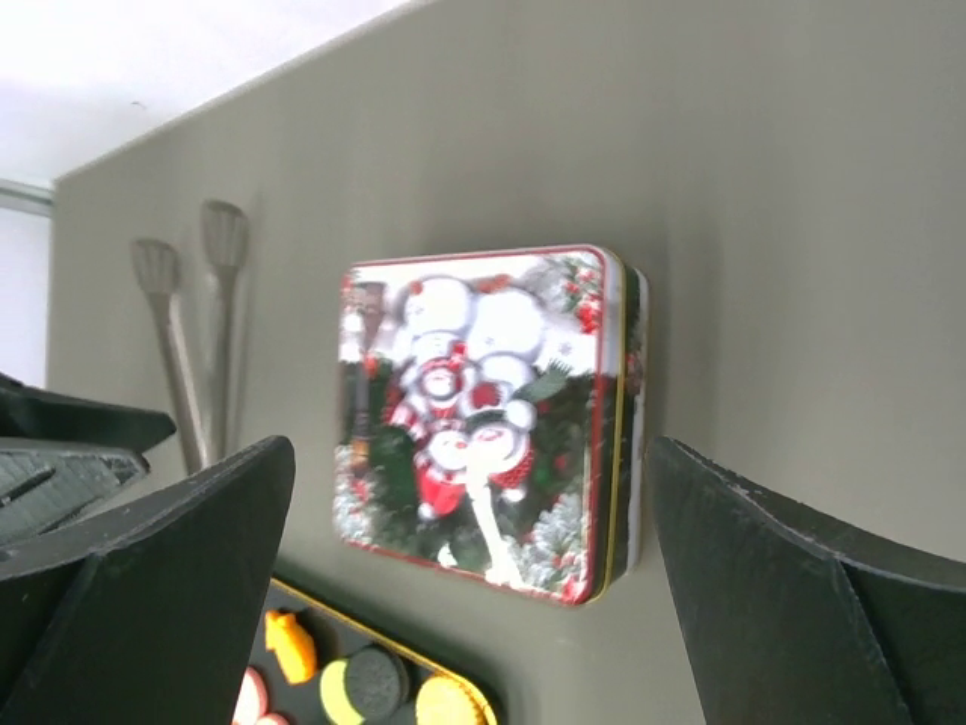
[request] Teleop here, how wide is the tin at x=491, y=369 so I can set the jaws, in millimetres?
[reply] 174
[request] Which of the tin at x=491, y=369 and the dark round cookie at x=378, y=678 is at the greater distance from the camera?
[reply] dark round cookie
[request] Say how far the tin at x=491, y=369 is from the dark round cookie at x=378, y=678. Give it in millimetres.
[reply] 234
